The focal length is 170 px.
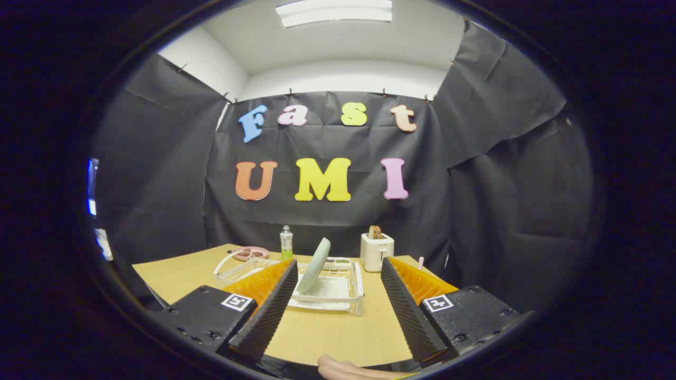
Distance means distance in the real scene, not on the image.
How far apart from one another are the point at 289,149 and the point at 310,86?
75.8cm

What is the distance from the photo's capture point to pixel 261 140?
41.43 inches

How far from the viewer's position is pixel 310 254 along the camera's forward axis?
0.972m

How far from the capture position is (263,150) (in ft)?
3.425

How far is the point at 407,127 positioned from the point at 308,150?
748 millimetres

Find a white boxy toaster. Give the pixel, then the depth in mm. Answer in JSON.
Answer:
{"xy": [376, 250], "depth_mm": 651}

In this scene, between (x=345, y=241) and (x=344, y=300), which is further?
(x=345, y=241)

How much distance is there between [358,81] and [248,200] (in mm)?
1460

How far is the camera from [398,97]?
1140 millimetres

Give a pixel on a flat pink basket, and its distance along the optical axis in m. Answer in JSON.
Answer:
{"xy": [250, 253], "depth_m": 0.719}

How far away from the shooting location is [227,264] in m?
0.552

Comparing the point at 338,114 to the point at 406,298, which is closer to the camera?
the point at 406,298

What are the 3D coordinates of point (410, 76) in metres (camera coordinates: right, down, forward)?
(0.701, -1.400, 1.227)

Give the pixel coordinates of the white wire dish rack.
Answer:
(332, 295)

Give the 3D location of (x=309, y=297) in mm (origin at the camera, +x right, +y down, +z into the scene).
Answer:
(-78, 273, 316)

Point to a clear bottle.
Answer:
[285,244]

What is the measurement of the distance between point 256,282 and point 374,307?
392 millimetres

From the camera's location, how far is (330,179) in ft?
3.439

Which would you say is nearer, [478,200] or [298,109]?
[478,200]

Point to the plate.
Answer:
(315, 272)

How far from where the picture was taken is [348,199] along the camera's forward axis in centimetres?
103.6

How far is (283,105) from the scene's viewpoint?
3.608ft
